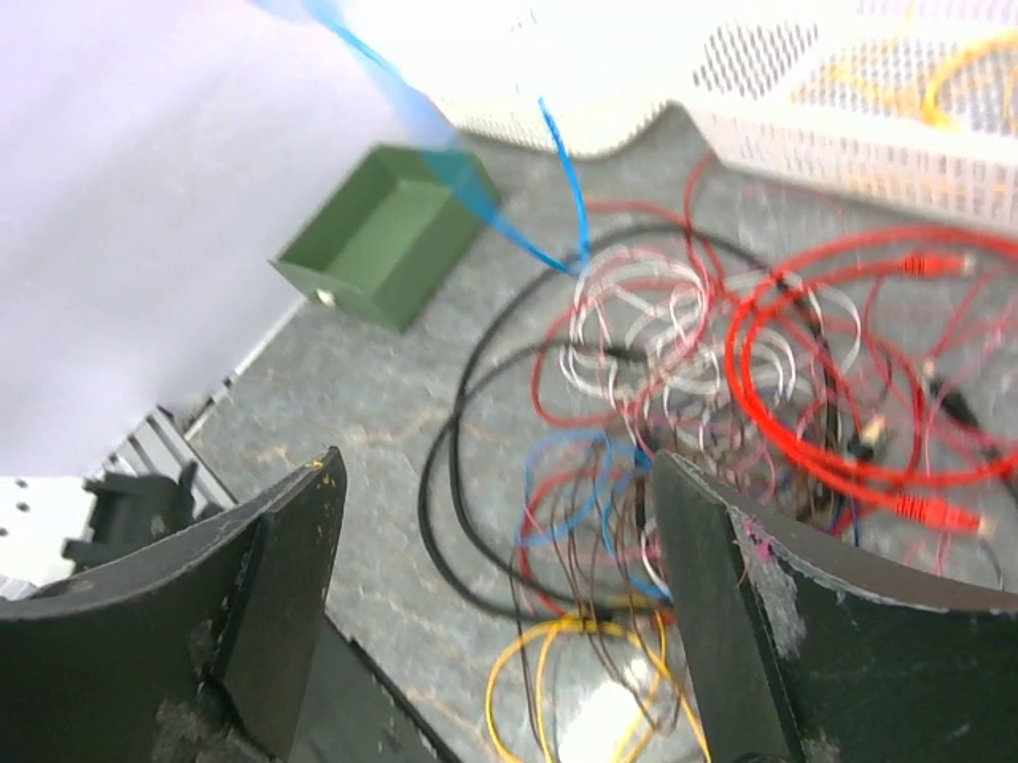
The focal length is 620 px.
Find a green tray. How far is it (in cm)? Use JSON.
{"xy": [390, 234], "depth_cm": 72.9}
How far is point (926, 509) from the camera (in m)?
0.319
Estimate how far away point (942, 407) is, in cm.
37.0
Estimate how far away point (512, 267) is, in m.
0.609
